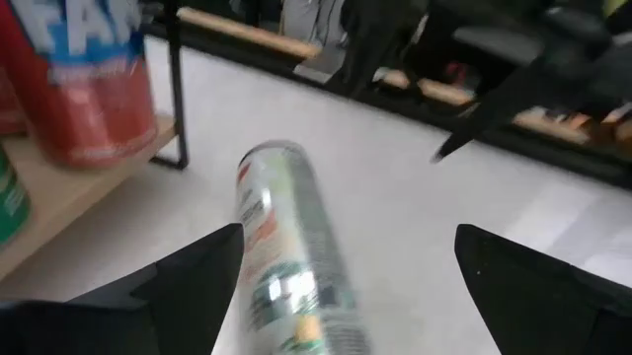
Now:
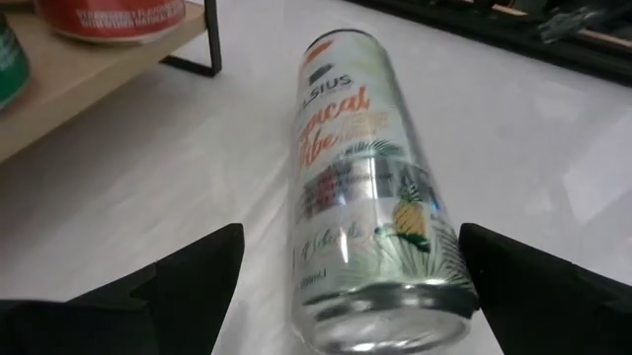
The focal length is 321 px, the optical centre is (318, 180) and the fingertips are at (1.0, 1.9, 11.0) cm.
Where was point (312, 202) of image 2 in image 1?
[256, 316]
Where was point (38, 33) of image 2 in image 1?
[31, 158]
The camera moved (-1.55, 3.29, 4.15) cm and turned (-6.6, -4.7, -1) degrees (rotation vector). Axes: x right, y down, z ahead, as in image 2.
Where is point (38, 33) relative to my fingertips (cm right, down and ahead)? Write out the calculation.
Same point in image 1: (31, 158)
Lens distortion: small
Corrected for the turn = (31, 158) rotated by (6.6, 4.7, 1) degrees = (72, 119)
Disparity in y = 119 - 33 = 86 px
Pixels from centre = 119 - 180 = -61 px
Depth = (focal length * move down - pixels from centre * move ahead) / disparity = (321 * 3.29 - (-61) * 4.15) / 86 = (1056.09 - (-253.15)) / 86 = 1309.24 / 86 = 15.2 cm
Right of the camera: about -13.5 cm
Down from the camera: about -7.1 cm
Offset = (right, down, depth) - fingertips = (-13.5, -7.1, 15.2) - (1.0, 1.9, 11.0) = (-14.5, -9.0, 4.2) cm
Is that point where the fingertips would close? no
